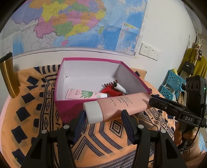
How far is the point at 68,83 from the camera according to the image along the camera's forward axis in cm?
32.7

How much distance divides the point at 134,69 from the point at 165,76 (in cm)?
58.5

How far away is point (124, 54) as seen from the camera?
0.435 meters

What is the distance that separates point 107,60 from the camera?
1.205ft

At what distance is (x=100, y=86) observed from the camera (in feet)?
1.216

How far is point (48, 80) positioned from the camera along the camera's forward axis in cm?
33.3

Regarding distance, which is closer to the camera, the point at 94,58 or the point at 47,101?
the point at 47,101

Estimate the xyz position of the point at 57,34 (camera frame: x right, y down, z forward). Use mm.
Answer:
(-217, -262, 252)

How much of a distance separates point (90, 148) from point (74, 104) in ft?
0.406

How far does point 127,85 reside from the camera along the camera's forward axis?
1.211 ft

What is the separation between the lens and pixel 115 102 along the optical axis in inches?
5.11

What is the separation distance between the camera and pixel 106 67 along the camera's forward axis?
1.303 ft

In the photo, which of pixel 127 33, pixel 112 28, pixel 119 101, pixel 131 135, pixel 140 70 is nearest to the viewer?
pixel 131 135

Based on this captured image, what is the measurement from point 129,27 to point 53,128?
563mm

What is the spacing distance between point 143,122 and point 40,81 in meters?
0.505

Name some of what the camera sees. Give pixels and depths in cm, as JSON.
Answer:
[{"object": "pink box", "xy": [100, 60], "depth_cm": 35.9}, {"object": "pink tube", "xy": [116, 105], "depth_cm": 12.8}]

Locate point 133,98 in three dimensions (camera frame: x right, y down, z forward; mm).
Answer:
(59, 16, 147)

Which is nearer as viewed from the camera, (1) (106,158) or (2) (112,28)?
(1) (106,158)
